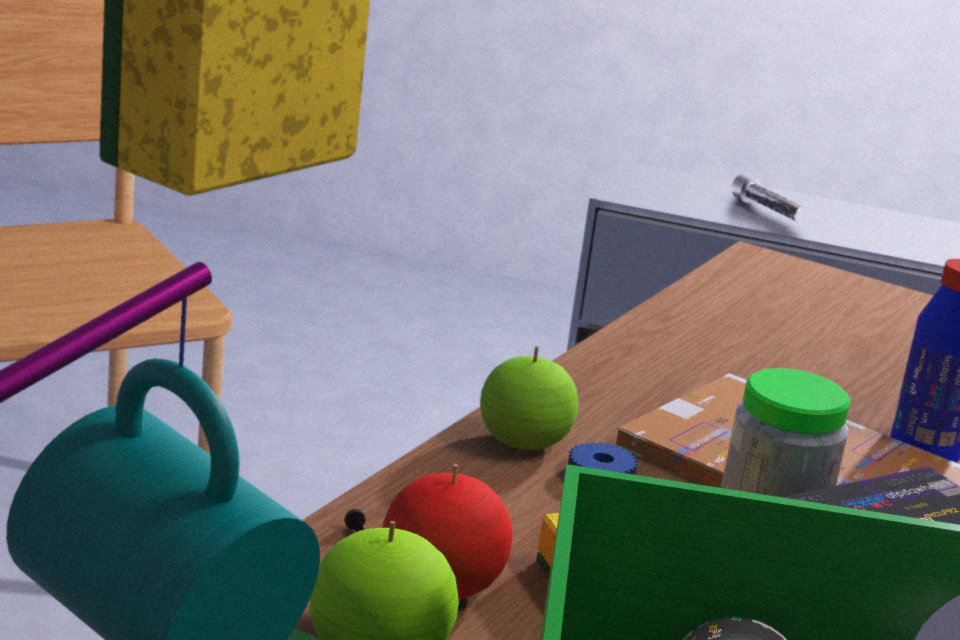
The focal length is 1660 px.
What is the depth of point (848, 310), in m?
1.362
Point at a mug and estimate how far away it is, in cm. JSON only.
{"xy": [160, 525], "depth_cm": 56.0}
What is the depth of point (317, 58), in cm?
41.8
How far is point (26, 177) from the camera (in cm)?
408.2
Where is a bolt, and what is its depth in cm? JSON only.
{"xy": [355, 520], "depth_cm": 92.9}
